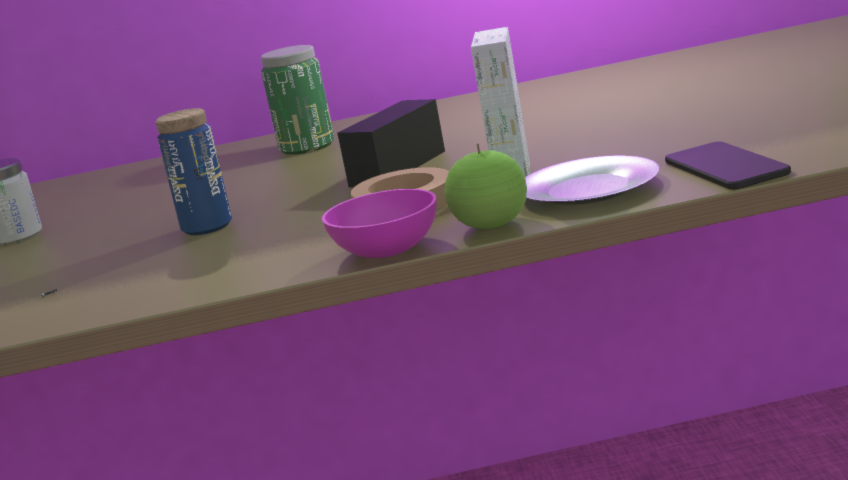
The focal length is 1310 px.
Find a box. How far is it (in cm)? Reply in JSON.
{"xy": [500, 95], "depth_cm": 142.6}
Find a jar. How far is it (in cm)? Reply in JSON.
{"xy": [193, 171], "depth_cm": 148.2}
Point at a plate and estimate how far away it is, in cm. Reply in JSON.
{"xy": [589, 179], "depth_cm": 142.5}
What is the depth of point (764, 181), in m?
1.320
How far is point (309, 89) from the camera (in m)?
1.778
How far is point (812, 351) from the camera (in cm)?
221.3
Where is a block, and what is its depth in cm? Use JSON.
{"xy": [391, 140], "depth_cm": 157.5}
